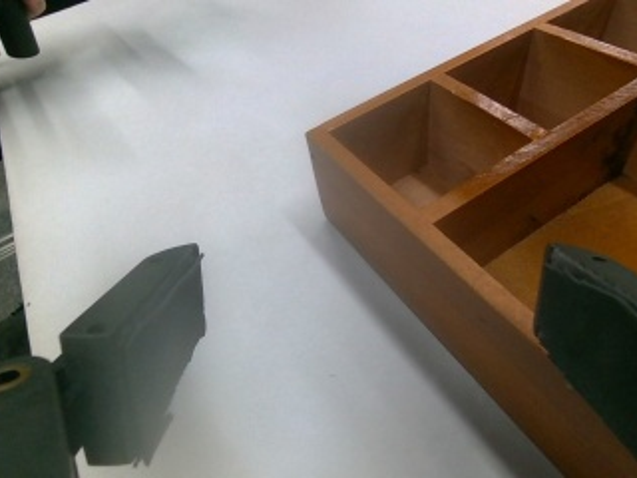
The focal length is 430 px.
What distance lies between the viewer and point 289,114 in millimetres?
279

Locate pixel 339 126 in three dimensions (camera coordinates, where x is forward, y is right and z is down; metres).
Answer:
(0.175, 0.009, -0.046)

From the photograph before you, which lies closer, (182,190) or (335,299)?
(335,299)

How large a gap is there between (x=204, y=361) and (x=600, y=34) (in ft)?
0.866

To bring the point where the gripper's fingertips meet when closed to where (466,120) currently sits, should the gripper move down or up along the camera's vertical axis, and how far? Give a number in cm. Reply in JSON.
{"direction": "up", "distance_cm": 5.6}

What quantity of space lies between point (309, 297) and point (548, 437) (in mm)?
100

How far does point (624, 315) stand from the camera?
0.065 m

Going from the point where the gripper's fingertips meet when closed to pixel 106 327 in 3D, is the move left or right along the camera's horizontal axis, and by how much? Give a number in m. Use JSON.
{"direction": "left", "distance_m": 0.043}

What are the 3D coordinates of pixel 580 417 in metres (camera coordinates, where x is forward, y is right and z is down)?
(0.106, 0.065, 0.045)

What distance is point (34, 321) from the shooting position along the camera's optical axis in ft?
0.676

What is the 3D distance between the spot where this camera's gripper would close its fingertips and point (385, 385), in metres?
0.066

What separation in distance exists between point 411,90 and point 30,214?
0.753 ft

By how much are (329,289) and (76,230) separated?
15.2cm

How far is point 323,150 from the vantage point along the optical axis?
0.168 metres

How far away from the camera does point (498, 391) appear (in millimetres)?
140

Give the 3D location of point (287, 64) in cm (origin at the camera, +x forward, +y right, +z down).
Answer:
(32.1, -2.3, -12.9)

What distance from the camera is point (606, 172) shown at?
187 mm

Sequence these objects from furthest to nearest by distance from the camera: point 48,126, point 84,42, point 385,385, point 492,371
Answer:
1. point 84,42
2. point 48,126
3. point 385,385
4. point 492,371

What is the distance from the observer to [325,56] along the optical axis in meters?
0.320

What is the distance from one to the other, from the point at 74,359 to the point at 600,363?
83 mm

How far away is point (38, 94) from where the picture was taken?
0.362 meters

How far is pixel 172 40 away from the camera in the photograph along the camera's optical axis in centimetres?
38.6

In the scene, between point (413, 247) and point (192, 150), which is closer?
point (413, 247)

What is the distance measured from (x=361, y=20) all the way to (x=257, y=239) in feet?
0.758

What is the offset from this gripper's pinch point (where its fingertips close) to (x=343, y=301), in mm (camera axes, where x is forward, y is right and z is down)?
(71, -1, 20)

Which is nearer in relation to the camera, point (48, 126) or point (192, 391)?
point (192, 391)

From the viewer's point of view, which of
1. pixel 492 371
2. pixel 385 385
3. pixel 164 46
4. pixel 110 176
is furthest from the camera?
pixel 164 46
